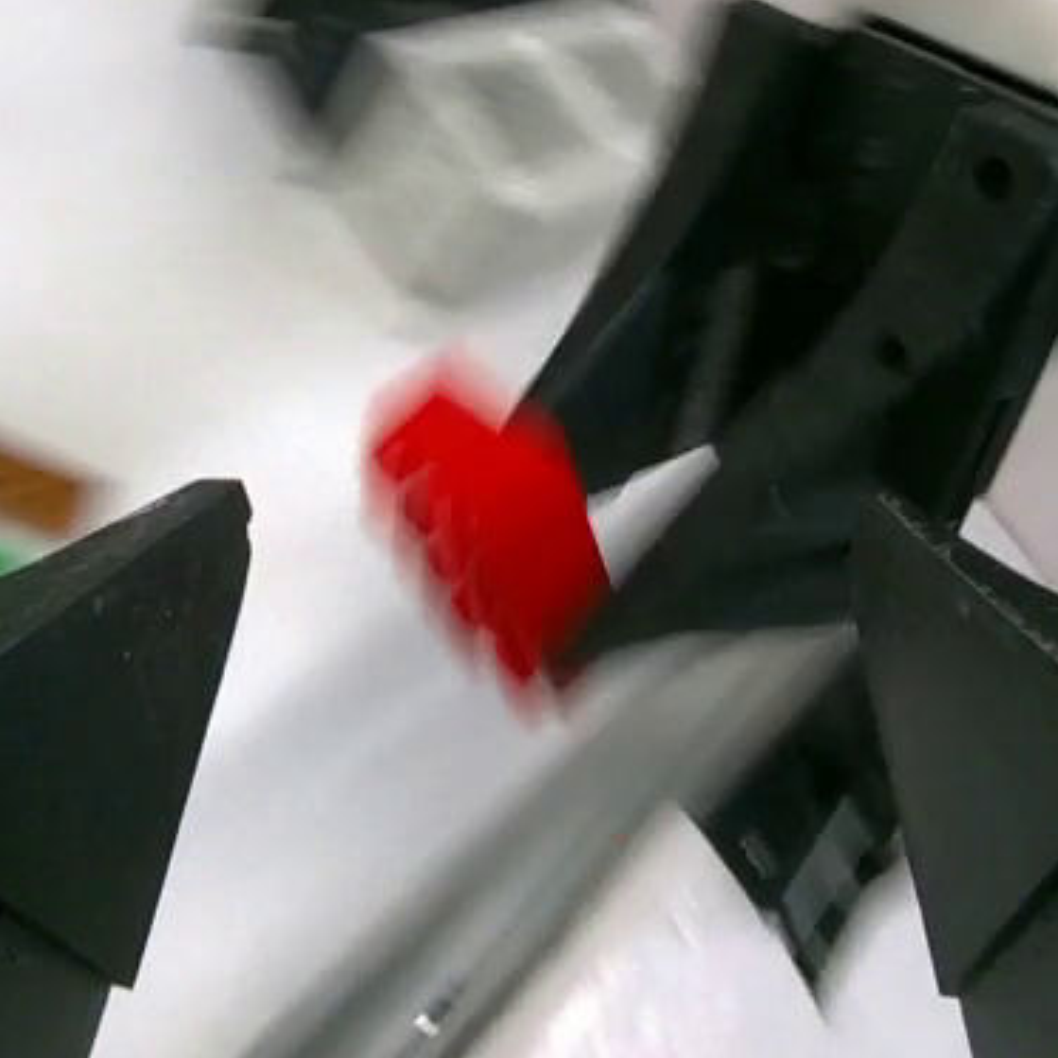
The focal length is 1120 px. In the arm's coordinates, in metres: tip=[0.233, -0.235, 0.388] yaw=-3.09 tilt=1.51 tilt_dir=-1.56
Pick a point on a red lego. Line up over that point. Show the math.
Red lego: pixel (489, 500)
Spot straight below the gripper: (24, 923)
Error right in the image ≈ 0.007 m
Error up in the image ≈ 0.017 m
Image right, in the arm's axes = (cos(yaw), sin(yaw)) = (cos(-3.09), sin(-3.09)) = (-0.999, -0.052)
Image up, in the arm's axes = (-sin(yaw), cos(yaw)) = (0.052, -0.999)
Move = error right · image right + error up · image up = 0.007 · (-0.999, -0.052) + 0.017 · (0.052, -0.999) = (-0.006, -0.017) m
New position = tip + move = (0.233, -0.235) + (-0.006, -0.017) = (0.227, -0.252) m
Length of the move = √((-0.006)² + (-0.017)²) = 0.018 m
Already lined up (within 0.02 m)? 0.018 < 0.02, so yes
